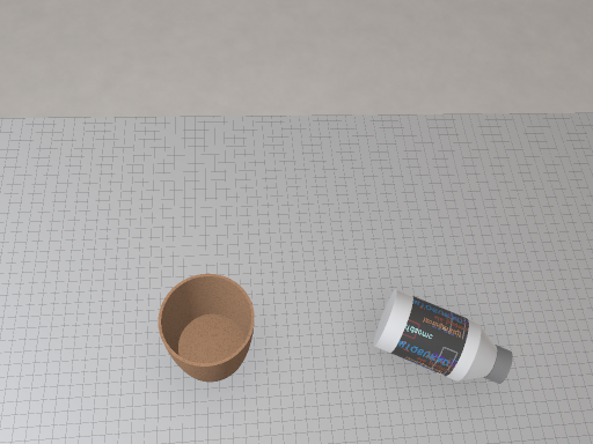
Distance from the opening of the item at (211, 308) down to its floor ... 8.4 centimeters
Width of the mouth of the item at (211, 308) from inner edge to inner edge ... 6.6 centimeters
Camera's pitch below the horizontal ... 63 deg
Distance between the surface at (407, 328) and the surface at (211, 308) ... 16.8 centimeters
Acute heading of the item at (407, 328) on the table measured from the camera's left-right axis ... 22 deg
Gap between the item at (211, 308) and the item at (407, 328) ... 10.6 centimeters
